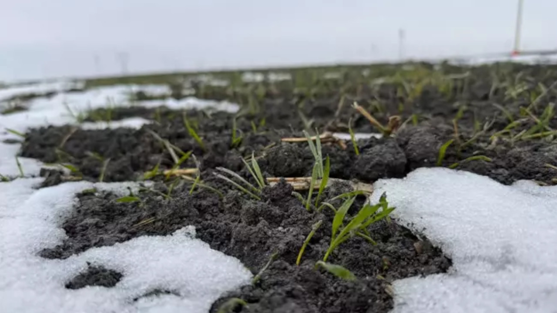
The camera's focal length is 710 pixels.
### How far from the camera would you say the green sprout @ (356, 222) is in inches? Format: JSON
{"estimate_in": 26.0}

